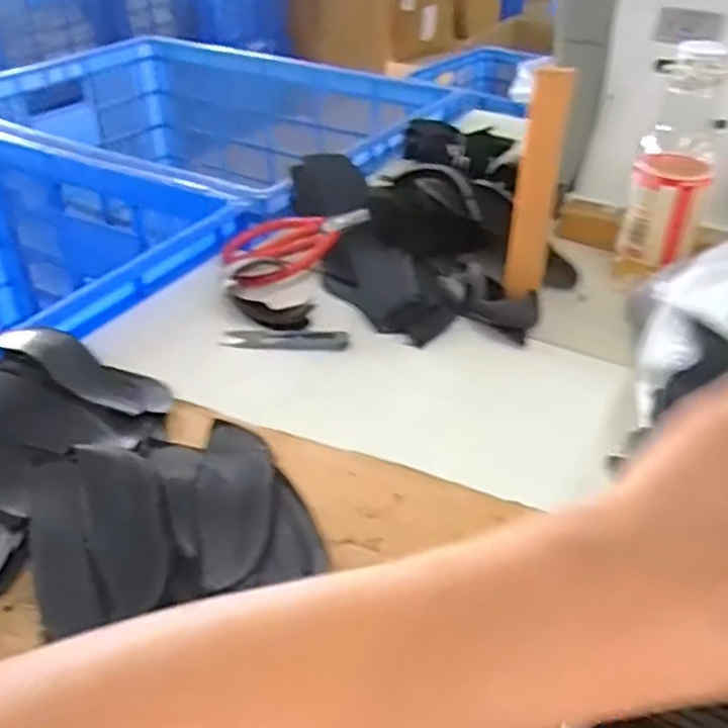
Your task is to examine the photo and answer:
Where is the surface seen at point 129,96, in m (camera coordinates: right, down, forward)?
(-0.434, -0.495, 1.400)

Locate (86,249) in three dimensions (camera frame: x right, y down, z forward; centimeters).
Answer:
(-42.9, -17.7, 116.8)

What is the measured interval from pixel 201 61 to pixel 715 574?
1462 mm

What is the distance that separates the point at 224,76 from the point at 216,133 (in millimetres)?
113

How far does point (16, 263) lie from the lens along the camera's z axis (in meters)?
1.105

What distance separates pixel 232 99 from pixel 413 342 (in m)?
1.080

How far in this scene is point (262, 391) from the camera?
1.880ft

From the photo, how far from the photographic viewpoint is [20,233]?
3.569 feet

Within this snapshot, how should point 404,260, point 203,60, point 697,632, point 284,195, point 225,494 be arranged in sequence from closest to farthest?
point 697,632 < point 225,494 < point 404,260 < point 284,195 < point 203,60

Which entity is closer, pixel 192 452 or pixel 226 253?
pixel 192 452

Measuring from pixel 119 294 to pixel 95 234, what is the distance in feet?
1.820

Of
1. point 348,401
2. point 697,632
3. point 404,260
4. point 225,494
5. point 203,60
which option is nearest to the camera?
point 697,632

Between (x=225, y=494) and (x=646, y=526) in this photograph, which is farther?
(x=225, y=494)

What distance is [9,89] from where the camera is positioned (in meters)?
1.201

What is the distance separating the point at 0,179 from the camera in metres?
1.025

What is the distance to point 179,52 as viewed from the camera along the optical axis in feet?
4.616

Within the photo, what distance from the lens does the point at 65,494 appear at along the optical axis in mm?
440

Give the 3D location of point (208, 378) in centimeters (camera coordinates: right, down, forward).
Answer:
(-11.9, 1.1, 57.8)

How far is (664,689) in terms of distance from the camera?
7.31 inches

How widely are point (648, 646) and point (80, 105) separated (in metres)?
1.380

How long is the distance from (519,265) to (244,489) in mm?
317

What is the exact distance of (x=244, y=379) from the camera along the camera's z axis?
22.97 inches

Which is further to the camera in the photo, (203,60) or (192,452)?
(203,60)
